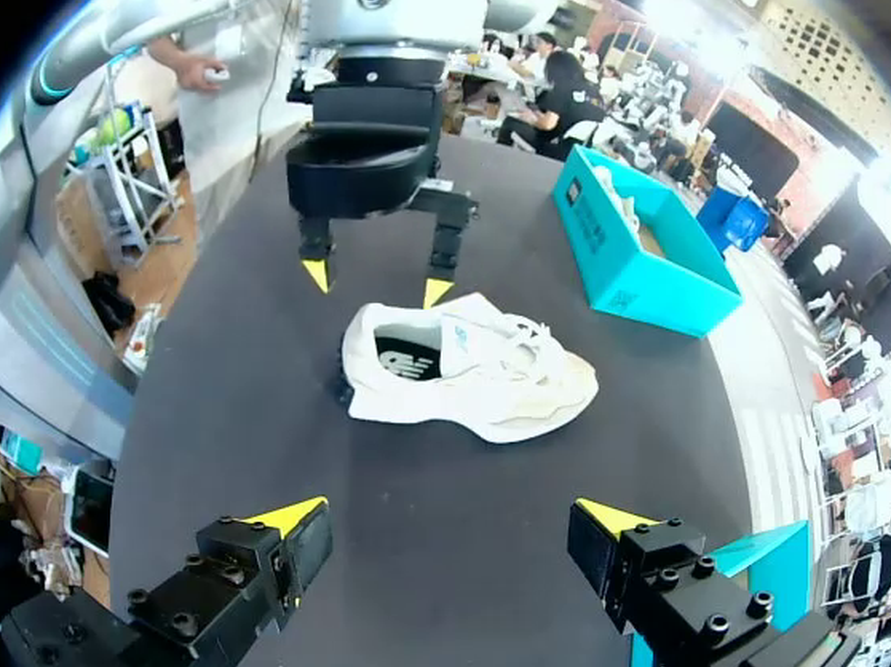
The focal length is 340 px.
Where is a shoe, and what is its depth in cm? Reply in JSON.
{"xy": [471, 364], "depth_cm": 29.9}
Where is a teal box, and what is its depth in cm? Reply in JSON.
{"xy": [636, 254], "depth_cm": 39.3}
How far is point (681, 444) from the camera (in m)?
0.426
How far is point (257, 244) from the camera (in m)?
0.430
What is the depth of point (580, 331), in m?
0.476
